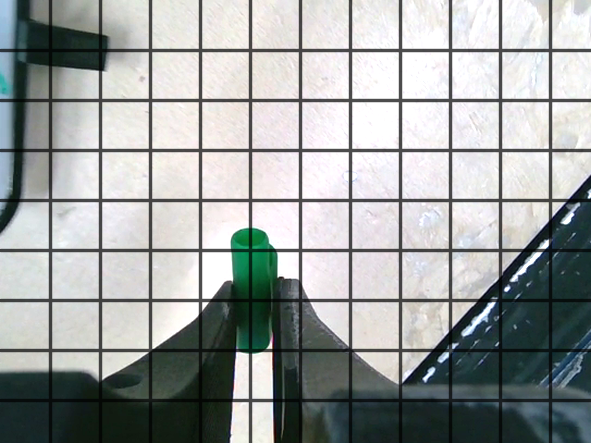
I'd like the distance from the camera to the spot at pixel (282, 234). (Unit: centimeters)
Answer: Roughly 21.4 cm from the viewpoint.
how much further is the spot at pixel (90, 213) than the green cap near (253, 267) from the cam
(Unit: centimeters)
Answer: Approximately 6.4 cm.
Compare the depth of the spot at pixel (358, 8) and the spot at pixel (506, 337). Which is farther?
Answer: The spot at pixel (506, 337) is deeper.
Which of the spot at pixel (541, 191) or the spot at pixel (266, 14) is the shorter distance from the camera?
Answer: Closer: the spot at pixel (266, 14)
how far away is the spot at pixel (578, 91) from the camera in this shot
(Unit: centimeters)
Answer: 21.9 cm from the camera.
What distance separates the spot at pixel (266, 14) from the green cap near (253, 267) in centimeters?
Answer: Straight line: 11.1 cm.
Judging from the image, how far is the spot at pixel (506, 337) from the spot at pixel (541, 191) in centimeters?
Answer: It's about 7.9 cm.
